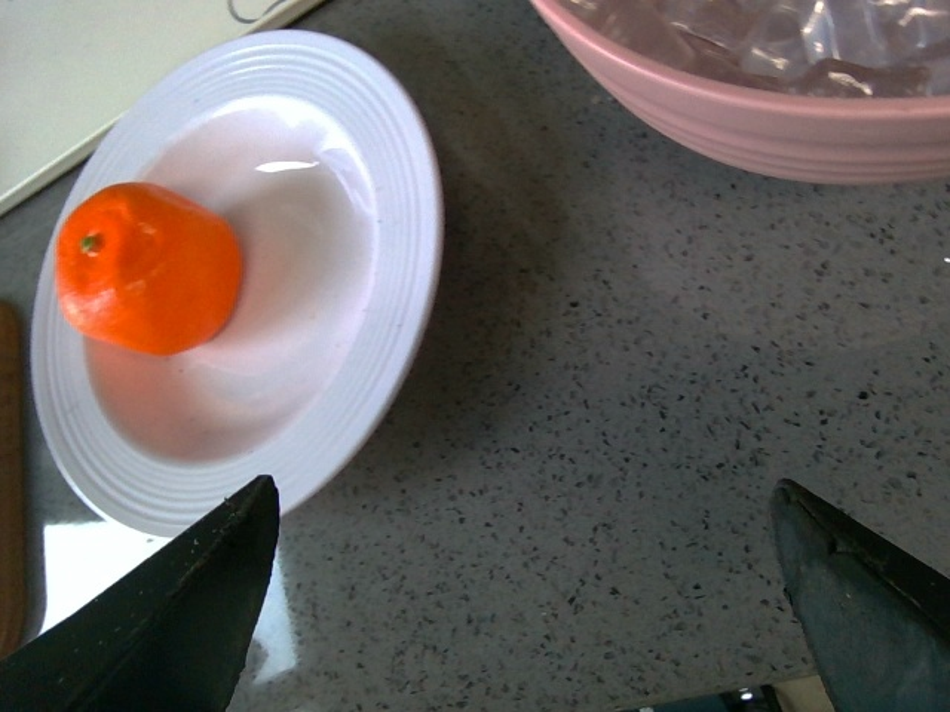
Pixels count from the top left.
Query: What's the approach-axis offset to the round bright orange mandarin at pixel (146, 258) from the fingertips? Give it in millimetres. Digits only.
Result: 145
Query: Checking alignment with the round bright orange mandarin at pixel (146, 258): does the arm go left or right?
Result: left
